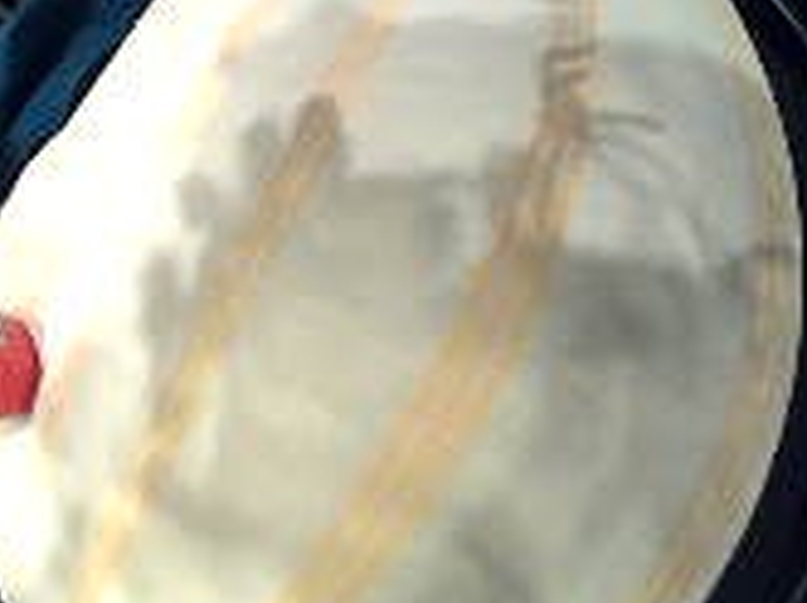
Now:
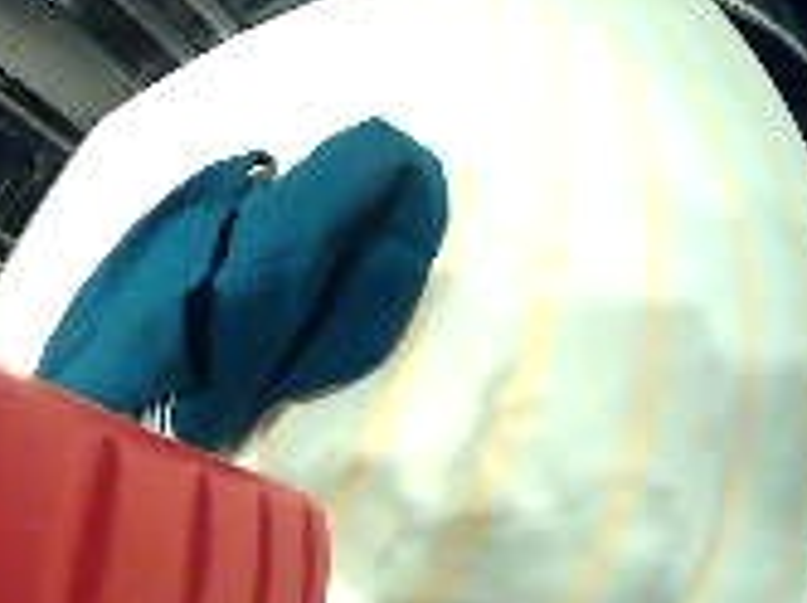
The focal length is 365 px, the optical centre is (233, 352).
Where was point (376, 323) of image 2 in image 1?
[65, 89]
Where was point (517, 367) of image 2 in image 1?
[134, 88]
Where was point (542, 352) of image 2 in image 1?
[154, 71]
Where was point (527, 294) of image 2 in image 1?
[169, 34]
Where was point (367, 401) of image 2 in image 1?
[53, 148]
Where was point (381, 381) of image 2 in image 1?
[64, 131]
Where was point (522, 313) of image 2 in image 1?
[158, 49]
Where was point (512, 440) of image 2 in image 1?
[108, 142]
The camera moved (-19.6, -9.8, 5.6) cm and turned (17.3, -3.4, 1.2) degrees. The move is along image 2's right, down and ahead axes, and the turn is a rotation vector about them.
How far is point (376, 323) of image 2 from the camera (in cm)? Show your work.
Same point in image 1: (65, 89)
Lens distortion: too large to triangulate
Depth by eye ≈ 21.0 cm
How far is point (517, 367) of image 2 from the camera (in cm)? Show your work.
Same point in image 1: (134, 88)
Lens distortion: too large to triangulate
Depth by eye ≈ 16.2 cm
